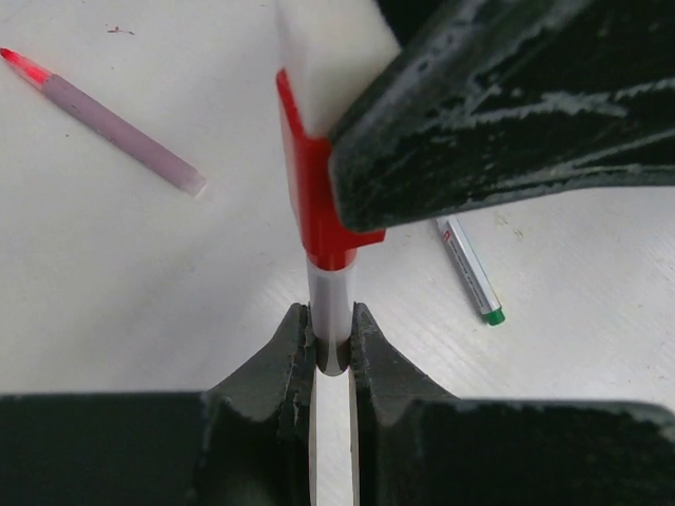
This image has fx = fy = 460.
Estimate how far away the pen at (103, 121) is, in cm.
19.7
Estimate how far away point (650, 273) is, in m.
0.265
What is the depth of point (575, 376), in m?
0.248
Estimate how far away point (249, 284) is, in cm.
21.8
